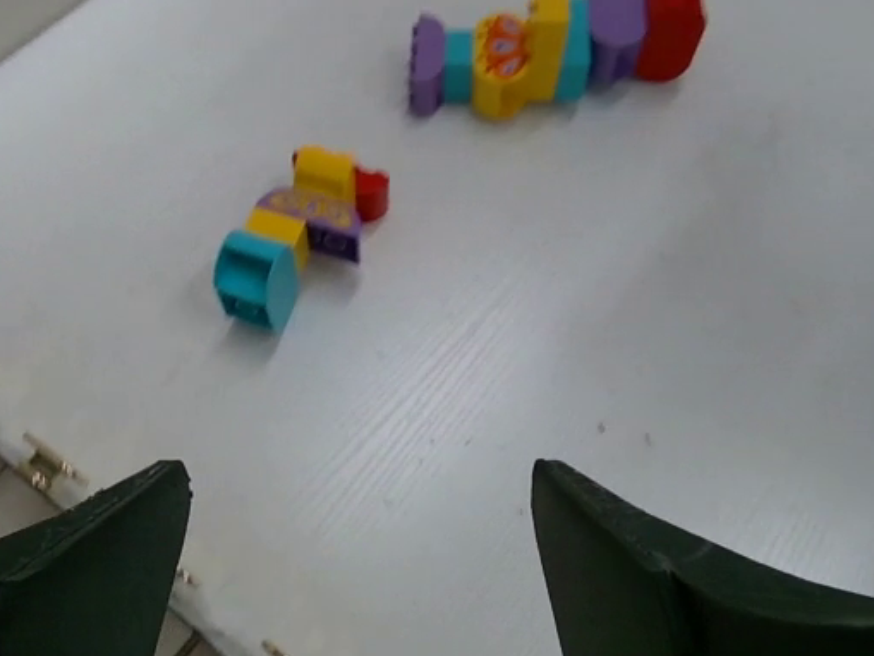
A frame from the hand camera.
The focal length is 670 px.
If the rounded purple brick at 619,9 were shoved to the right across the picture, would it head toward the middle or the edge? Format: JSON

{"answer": "the edge"}

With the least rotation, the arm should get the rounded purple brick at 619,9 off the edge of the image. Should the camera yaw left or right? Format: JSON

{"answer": "left"}

